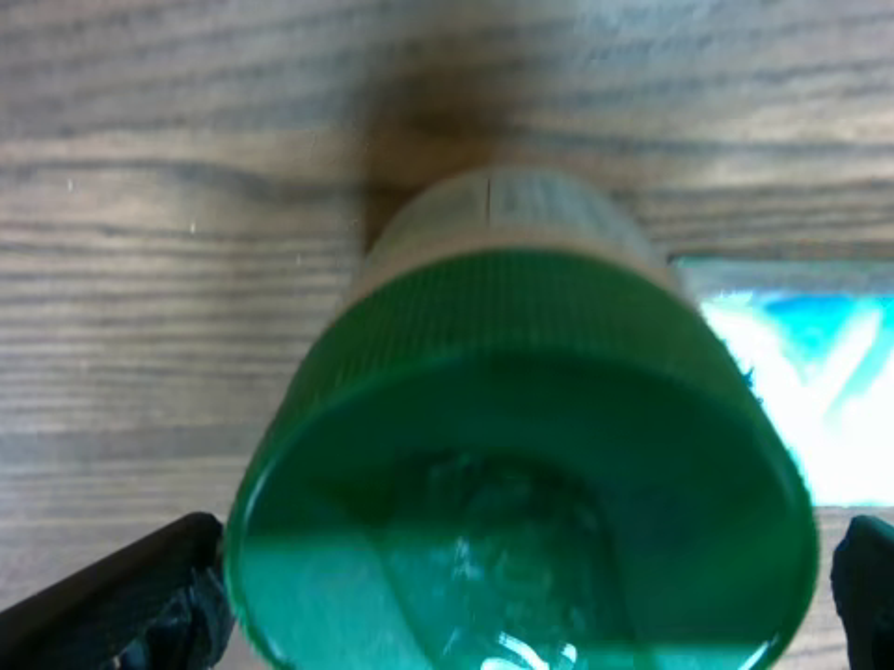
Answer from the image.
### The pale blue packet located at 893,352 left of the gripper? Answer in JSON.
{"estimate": false}

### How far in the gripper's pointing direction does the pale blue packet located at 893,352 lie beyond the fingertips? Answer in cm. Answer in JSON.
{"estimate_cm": 3}

